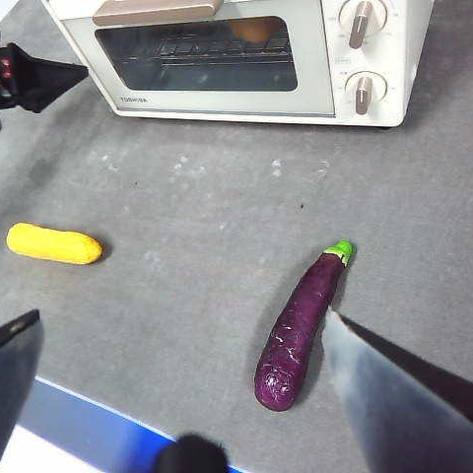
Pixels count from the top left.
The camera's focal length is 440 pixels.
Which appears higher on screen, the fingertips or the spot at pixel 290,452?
the fingertips
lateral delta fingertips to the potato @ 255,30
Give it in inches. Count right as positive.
2.7
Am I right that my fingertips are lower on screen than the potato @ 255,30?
yes
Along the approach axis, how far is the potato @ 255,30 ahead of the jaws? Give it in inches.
13.5
